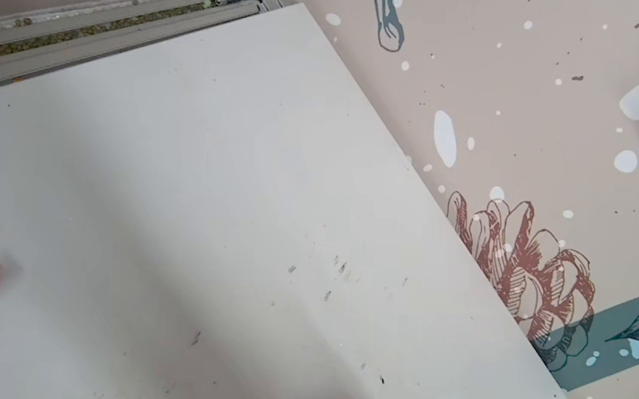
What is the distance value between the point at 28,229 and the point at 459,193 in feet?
1.583

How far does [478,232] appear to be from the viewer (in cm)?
64.1

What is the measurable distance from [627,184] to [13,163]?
571mm

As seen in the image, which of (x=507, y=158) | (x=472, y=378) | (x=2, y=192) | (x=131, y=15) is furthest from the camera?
(x=507, y=158)

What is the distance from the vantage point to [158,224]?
1.160ft

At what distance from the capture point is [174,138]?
39.5 centimetres

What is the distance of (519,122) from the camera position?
0.570 metres

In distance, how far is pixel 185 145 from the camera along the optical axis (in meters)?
0.400

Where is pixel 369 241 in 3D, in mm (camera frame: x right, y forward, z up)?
(52, 505, -41)

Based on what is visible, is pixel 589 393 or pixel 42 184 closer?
pixel 42 184

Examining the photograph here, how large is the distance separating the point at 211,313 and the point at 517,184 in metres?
0.410

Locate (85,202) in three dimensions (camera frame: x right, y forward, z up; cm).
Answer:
(-14.6, 32.6, -0.2)

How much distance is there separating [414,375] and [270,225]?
19.1 cm

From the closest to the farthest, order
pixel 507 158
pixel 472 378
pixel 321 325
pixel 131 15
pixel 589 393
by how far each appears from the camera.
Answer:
pixel 321 325 → pixel 131 15 → pixel 472 378 → pixel 507 158 → pixel 589 393

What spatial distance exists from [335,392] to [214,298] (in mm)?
121

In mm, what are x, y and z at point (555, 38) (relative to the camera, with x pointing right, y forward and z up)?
(247, 522, 156)

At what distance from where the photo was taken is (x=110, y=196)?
0.338 m

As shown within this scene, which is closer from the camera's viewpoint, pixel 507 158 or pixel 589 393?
pixel 507 158

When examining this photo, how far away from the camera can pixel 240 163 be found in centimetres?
43.2

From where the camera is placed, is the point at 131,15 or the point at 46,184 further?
the point at 131,15

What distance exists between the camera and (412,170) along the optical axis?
2.052 feet

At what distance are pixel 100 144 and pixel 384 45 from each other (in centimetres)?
36.5

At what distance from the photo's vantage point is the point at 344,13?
614mm
